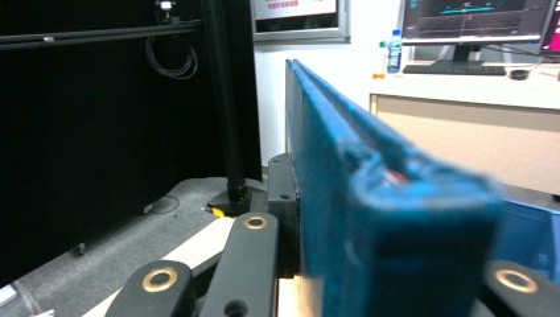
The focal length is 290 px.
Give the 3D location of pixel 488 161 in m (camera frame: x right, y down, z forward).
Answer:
(0.905, 0.015, 1.232)

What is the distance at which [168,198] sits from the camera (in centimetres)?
194.0

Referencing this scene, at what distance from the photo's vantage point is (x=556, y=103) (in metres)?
1.01

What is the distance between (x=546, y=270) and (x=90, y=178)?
1.57 metres

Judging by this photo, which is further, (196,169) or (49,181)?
(196,169)

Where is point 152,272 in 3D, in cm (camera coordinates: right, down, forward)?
(-2.8, 2.6, 6.4)

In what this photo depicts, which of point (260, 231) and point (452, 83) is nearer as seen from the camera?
point (260, 231)

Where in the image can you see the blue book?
(357, 184)

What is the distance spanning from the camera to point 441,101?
1241 mm

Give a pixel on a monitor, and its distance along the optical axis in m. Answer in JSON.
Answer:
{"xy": [476, 20], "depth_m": 1.358}

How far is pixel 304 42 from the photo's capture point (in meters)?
1.50

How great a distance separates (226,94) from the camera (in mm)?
1530

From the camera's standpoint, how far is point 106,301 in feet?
1.72

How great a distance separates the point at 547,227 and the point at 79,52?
1.46m

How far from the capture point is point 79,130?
124.4 cm

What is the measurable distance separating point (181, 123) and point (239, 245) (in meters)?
1.68

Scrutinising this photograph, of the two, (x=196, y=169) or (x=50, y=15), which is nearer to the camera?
(x=50, y=15)

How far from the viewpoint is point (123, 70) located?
1307 millimetres

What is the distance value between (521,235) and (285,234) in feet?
0.93
